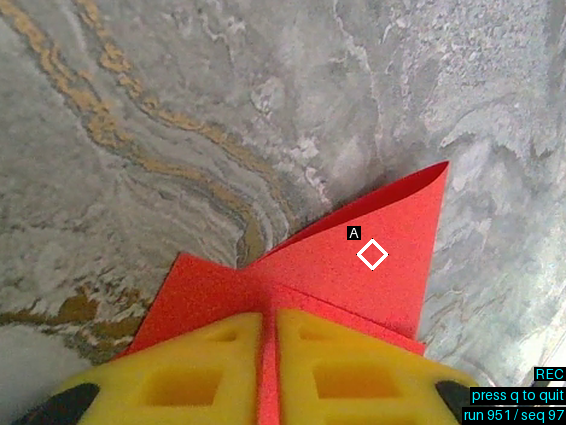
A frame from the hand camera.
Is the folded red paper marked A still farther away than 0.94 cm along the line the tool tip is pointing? Yes.
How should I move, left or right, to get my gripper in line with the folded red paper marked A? Right.
